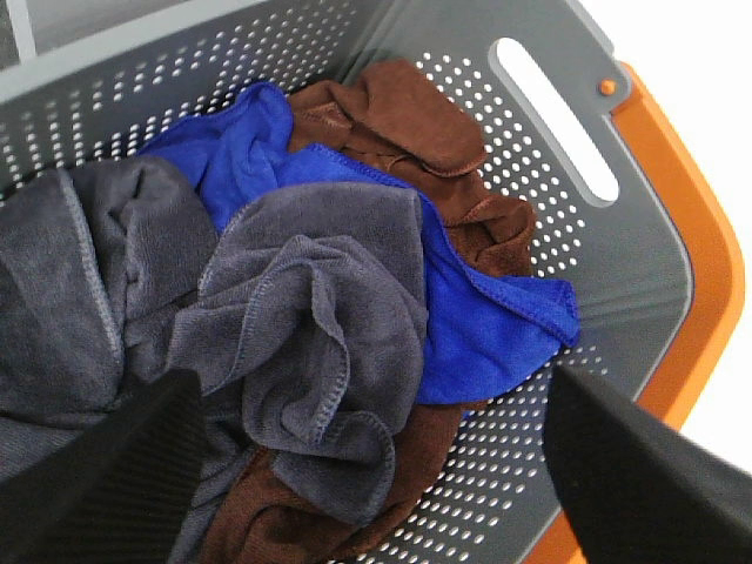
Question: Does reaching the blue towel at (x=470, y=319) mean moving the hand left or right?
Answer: Right

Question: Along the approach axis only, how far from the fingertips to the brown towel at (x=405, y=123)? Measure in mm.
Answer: Approx. 276 mm

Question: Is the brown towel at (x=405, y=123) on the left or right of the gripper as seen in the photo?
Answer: Right

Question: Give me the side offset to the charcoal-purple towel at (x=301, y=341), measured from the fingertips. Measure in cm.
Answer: 3.4 cm to the left

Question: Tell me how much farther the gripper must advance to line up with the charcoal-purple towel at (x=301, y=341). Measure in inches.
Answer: Approx. 6.0 in

